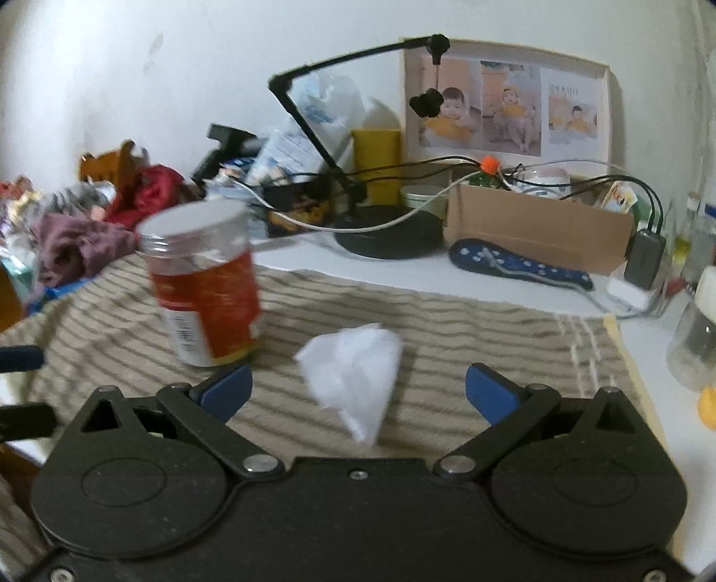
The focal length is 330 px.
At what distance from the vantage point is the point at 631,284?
305 mm

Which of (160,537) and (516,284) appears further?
(516,284)

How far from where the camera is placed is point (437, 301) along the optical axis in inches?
13.07

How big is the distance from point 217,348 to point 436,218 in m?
0.37

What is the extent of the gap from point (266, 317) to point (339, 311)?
0.07 metres

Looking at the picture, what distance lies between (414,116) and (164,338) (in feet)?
1.57

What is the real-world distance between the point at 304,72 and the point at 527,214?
355mm

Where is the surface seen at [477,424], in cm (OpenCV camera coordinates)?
(7.8, 9.0, 19.7)

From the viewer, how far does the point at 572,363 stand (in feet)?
0.78

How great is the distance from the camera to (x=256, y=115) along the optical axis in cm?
64.2

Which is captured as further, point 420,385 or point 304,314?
point 304,314

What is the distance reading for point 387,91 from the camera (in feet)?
1.76

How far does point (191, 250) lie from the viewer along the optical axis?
0.629 feet

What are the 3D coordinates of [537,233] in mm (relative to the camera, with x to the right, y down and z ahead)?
(237, -72, 395)

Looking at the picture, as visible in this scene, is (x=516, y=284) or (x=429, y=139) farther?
(x=429, y=139)

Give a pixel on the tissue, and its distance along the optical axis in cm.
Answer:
(355, 371), 22.4 cm

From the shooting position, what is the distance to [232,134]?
0.56m

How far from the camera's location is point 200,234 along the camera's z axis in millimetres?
191
